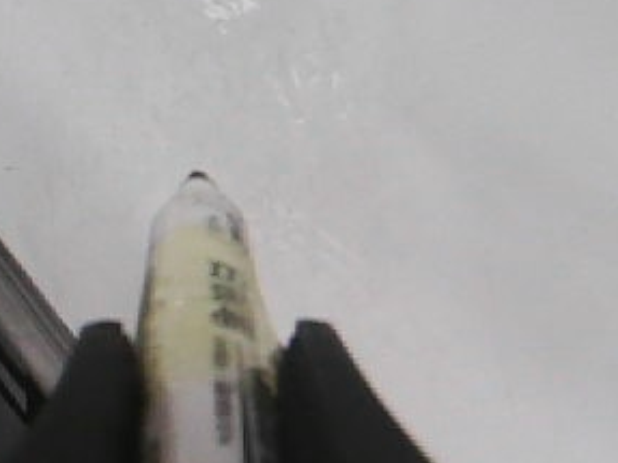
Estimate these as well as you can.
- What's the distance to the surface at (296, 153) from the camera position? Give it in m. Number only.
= 0.311
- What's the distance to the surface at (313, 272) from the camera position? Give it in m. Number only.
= 0.306
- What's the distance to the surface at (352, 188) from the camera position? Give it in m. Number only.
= 0.302
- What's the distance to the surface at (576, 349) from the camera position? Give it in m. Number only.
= 0.272
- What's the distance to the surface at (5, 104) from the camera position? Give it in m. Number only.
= 0.364
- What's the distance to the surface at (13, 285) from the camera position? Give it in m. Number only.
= 0.355
